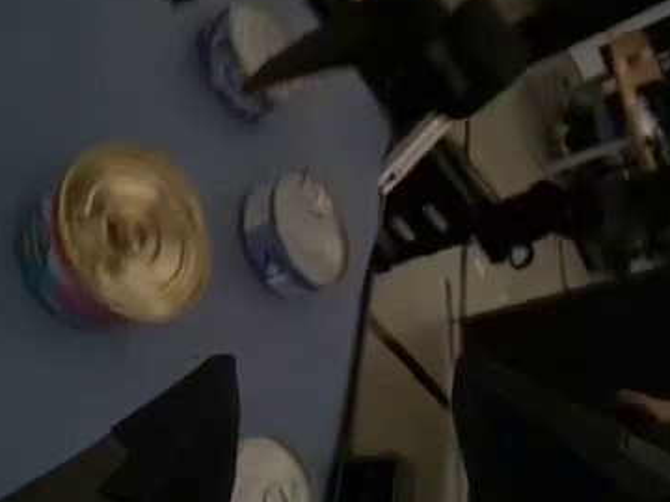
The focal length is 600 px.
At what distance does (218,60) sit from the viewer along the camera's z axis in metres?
0.415

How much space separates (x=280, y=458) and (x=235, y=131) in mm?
232

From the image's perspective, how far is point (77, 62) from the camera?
1.088ft

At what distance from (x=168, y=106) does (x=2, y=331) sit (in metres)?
0.187

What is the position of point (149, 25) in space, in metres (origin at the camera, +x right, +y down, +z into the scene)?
(-0.121, -0.146, 0.390)

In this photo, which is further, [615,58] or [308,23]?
[615,58]

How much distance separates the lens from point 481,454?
3.57 inches

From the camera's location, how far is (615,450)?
7.1 centimetres

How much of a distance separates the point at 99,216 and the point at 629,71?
546.9cm

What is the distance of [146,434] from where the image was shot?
0.235 ft

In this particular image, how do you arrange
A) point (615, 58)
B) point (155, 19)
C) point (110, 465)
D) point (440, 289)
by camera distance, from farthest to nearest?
1. point (615, 58)
2. point (440, 289)
3. point (155, 19)
4. point (110, 465)

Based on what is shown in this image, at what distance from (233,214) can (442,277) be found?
2.576 meters

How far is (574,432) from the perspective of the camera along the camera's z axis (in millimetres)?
76

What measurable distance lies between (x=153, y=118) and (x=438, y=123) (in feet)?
1.110

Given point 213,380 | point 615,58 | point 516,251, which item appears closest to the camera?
point 213,380

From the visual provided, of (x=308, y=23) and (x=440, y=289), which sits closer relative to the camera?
(x=308, y=23)

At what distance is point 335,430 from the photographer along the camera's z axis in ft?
1.407

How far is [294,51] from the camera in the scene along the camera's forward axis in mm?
248

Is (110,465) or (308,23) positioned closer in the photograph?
(110,465)

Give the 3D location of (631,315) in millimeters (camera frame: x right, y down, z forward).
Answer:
(1099, 242, 2304)

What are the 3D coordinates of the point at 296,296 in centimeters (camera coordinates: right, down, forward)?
(-2.7, 3.2, 42.1)

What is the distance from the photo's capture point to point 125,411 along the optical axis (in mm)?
290

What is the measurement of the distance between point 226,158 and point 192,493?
360mm
